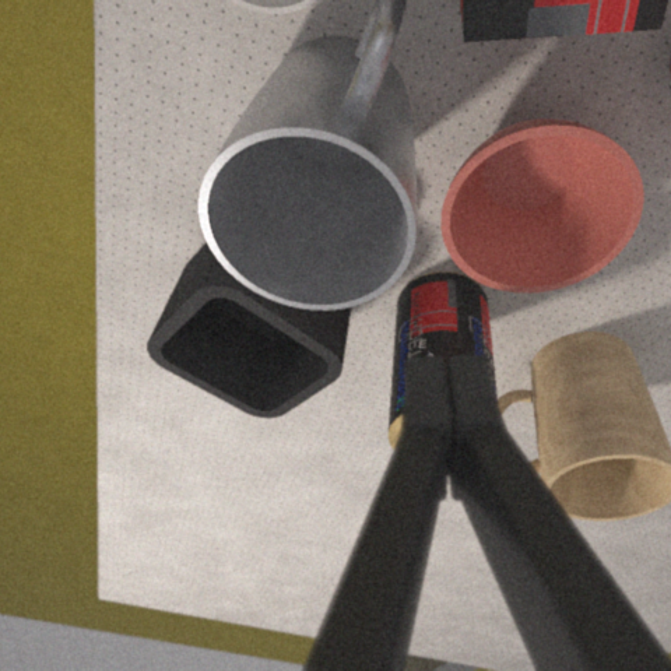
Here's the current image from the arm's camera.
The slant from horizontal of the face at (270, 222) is 88°.
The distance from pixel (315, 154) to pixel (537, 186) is 132 millimeters.
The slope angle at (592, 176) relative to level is 62°.
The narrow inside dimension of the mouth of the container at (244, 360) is 79 millimeters.
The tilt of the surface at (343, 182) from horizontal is 85°.
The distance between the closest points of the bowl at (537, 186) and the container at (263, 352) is 91 millimeters.
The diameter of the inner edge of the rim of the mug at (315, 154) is 83 millimeters.
